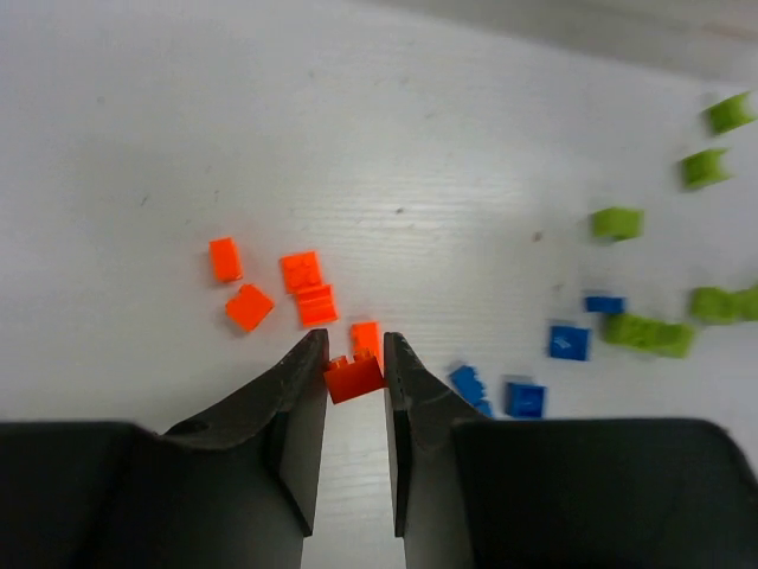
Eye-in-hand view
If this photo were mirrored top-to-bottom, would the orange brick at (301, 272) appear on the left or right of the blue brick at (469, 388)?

left

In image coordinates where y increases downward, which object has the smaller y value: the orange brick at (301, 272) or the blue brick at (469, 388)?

the orange brick

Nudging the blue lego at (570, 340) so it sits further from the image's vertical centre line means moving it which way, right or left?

right

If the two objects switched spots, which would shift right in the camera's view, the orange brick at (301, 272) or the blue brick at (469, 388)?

the orange brick

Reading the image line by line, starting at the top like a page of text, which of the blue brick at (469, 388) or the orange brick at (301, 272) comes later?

the blue brick

